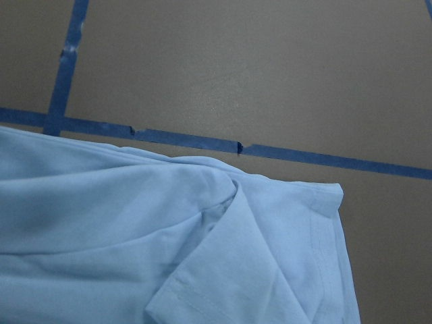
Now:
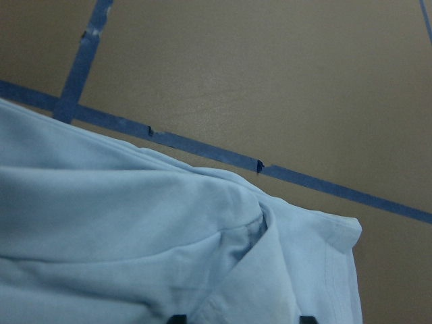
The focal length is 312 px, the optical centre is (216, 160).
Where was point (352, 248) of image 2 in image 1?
[338, 211]
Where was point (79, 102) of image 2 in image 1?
[65, 115]
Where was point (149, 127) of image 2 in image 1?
[130, 127]
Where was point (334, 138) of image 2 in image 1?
[315, 110]
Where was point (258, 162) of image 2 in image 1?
[238, 144]
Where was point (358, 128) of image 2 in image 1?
[341, 96]
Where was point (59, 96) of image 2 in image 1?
[46, 112]
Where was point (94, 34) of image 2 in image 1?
[71, 50]
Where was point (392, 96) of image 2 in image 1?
[378, 58]
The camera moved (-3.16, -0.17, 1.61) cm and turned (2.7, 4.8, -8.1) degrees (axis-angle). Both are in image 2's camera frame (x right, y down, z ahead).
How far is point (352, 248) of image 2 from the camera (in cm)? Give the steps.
Same point in image 1: (338, 211)
Lens distortion: small
Without the rotation = (338, 211) rotated by (-2.7, -4.8, 8.1) degrees = (301, 239)
Shift in x = 301 − 352 = -51 px
Pixels from centre = 301 − 216 = 85 px
Depth = (focal length × move right − pixels from centre × move ahead) / shift = (312 × (-3.16) − 85 × 1.61) / (-51) = (-985.92 − 136.85) / (-51) = -1122.77 / (-51) = 22.0 cm
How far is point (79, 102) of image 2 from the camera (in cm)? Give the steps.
Same point in image 1: (65, 115)
Lens distortion: small
Without the rotation = (65, 115) rotated by (-2.7, -4.8, 8.1) degrees = (40, 105)
Shift in x = 40 − 79 = -39 px
Pixels from centre = 40 − 216 = -176 px
Depth = (focal length × move right − pixels from centre × move ahead) / shift = (312 × (-3.16) − (-176) × 1.61) / (-39) = (-985.92 − (-283.36)) / (-39) = -702.56 / (-39) = 18.0 cm
